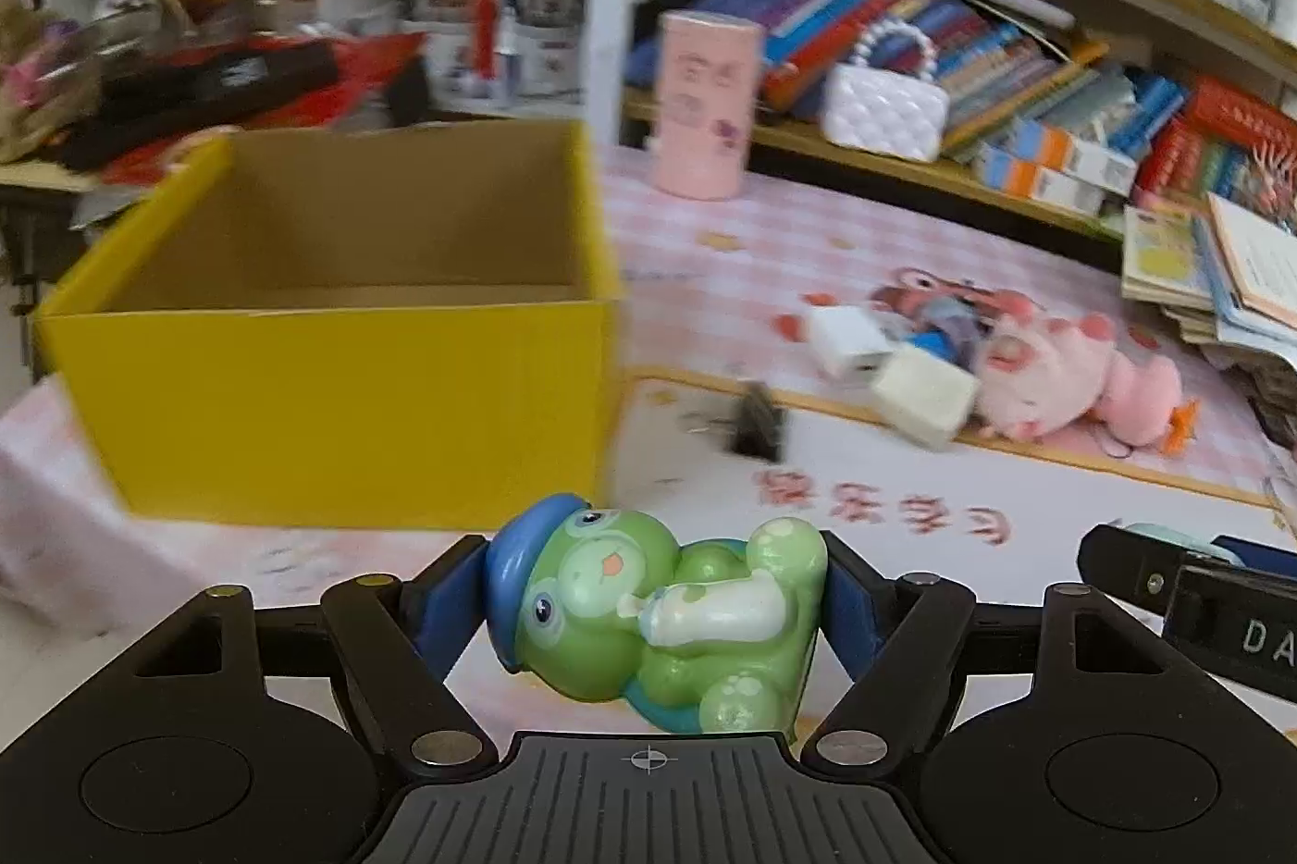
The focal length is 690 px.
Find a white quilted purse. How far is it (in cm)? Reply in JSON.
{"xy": [885, 107], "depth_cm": 63.0}
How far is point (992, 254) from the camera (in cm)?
60.5
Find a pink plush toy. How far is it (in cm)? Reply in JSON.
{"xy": [1075, 376], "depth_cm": 35.2}
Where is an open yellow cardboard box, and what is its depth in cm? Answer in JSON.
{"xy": [353, 408], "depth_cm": 24.3}
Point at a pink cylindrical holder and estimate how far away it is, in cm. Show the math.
Location: (705, 103)
Opposite edges: (655, 103), (754, 110)
Size in the image = √((754 - 655)² + (110 - 103)²) = 99 px
Real size ≈ 8.6 cm
Distance from the camera = focal length · real size / size in the image = 690 · 8.6 / 99 = 59.9 cm
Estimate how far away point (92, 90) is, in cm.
66.2
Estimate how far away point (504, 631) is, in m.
0.118
